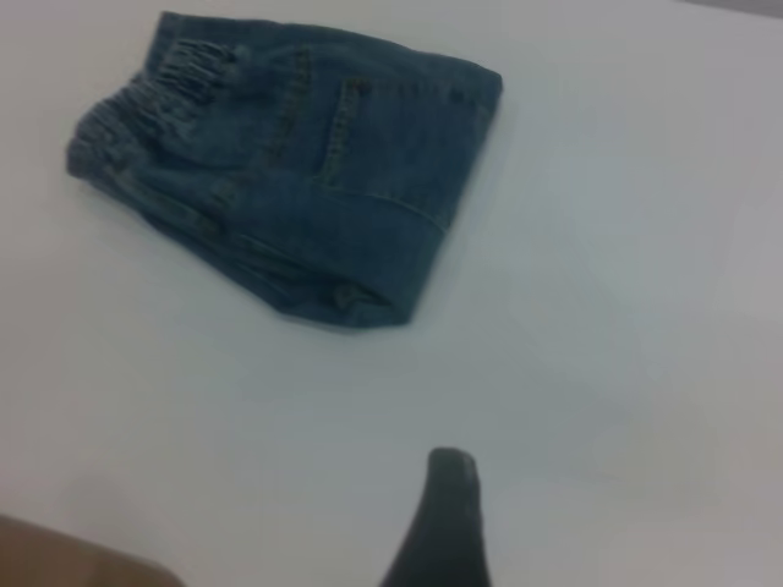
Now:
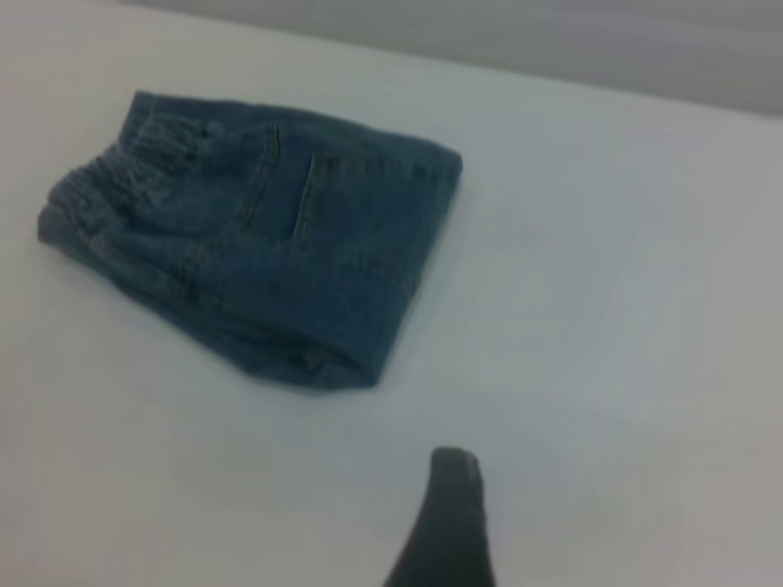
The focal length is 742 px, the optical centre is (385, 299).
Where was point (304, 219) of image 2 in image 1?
[334, 151]
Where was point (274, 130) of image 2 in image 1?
[303, 53]
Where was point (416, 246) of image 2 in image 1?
[451, 178]
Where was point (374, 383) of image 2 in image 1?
[405, 321]
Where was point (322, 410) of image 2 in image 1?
[353, 349]
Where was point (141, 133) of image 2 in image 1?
[167, 60]
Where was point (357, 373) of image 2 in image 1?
[388, 311]
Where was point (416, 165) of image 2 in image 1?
[453, 89]
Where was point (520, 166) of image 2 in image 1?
[565, 87]
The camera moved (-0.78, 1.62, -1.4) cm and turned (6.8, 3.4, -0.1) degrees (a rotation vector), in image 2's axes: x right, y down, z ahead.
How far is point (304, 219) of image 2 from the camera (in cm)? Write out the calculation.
Same point in image 1: (334, 151)
Lens distortion: small
Corrected for the turn = (334, 151) rotated by (-6.8, -3.4, 0.1) degrees = (291, 240)
Shift in y = 240 - 219 = 21 px
Pixels from centre = 240 - 299 = -59 px
Depth = (focal length * move down - pixels from centre * move ahead) / shift = (742 * 1.62 - (-59) * (-1.4)) / 21 = (1202.04 - 82.6) / 21 = 1119.44 / 21 = 53.3 cm
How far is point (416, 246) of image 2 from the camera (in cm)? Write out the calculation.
Same point in image 1: (451, 178)
Lens distortion: small
Corrected for the turn = (451, 178) rotated by (-6.8, -3.4, 0.1) degrees = (406, 267)
Shift in y = 267 - 246 = 21 px
Pixels from centre = 267 - 299 = -32 px
Depth = (focal length * move down - pixels from centre * move ahead) / shift = (742 * 1.62 - (-32) * (-1.4)) / 21 = (1202.04 - 44.8) / 21 = 1157.24 / 21 = 55.1 cm
